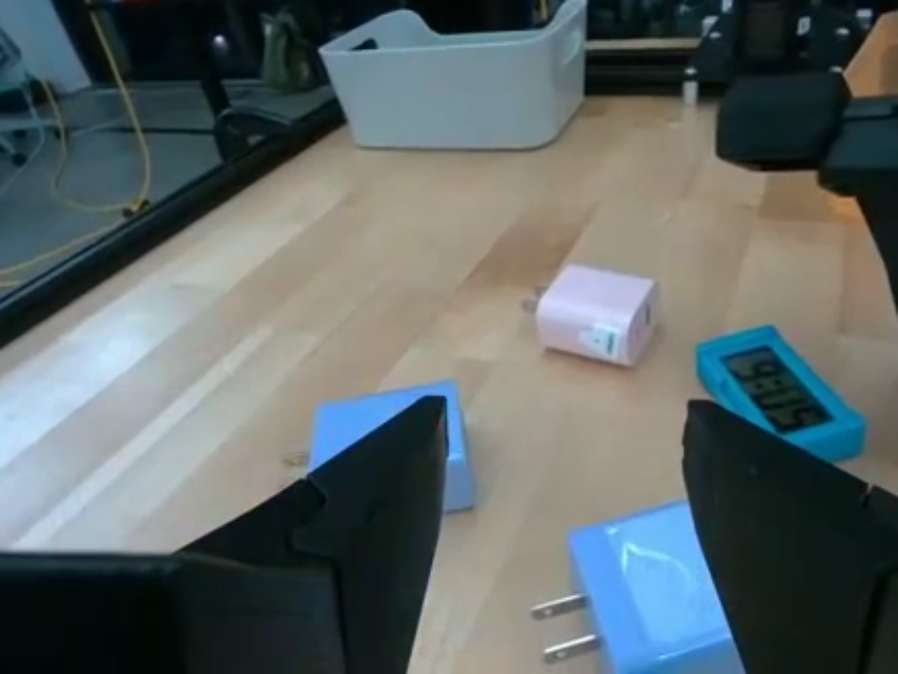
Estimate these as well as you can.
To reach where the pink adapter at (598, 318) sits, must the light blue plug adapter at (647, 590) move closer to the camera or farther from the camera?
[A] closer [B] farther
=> B
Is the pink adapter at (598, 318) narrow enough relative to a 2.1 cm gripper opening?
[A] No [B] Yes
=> A
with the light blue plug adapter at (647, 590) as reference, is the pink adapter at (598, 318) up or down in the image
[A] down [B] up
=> B
